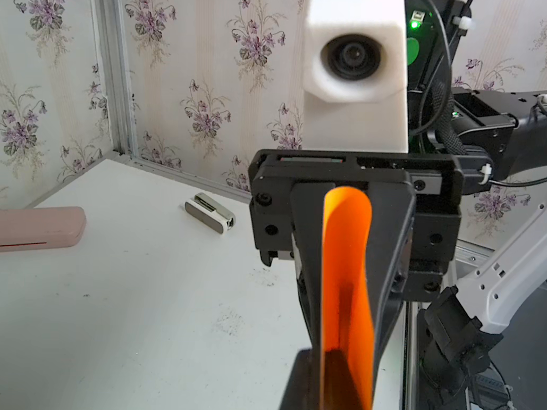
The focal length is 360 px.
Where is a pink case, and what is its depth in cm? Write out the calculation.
Location: (42, 228)
Endpoints: (19, 209), (21, 250)
Apparent size = √((21 − 19)² + (250 − 209)²) = 41 px
Real size ≈ 6.9 cm
Depth = focal length × real size / apparent size = 360 × 6.9 / 41 = 60.6 cm
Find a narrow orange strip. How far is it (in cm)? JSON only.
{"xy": [347, 321], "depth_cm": 9.3}
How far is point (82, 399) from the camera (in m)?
0.436
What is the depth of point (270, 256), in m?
0.181
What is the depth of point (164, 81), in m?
0.815
